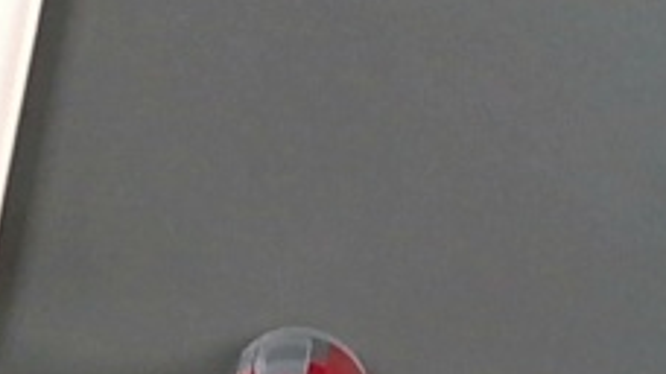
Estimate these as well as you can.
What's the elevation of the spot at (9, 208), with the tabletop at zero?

About 0.0 cm

